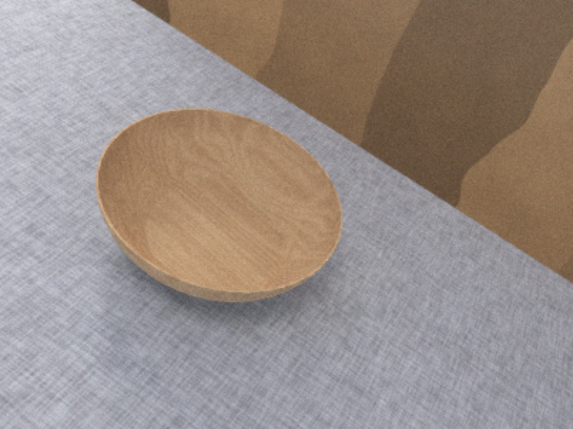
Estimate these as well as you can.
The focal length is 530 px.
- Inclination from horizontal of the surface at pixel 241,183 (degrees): 41
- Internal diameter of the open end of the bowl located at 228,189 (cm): 13.5
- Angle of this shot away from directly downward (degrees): 45
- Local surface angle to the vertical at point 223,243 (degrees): 90
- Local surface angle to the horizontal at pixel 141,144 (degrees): 63
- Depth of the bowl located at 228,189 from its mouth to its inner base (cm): 4.0
